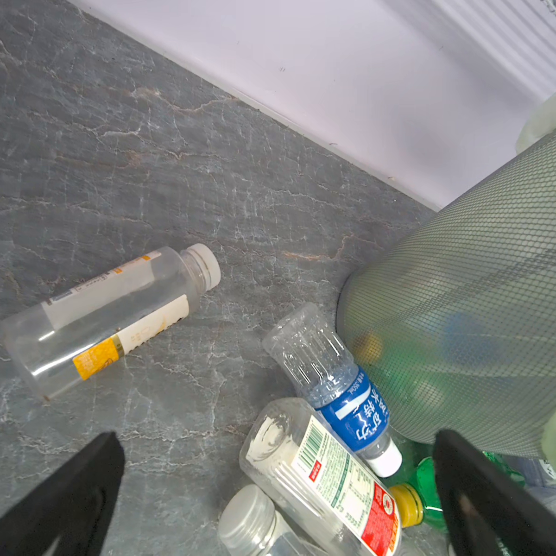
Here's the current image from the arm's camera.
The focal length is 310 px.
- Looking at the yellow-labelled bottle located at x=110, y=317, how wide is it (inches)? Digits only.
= 2.1
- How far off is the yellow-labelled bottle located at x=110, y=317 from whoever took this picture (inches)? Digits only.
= 8.4
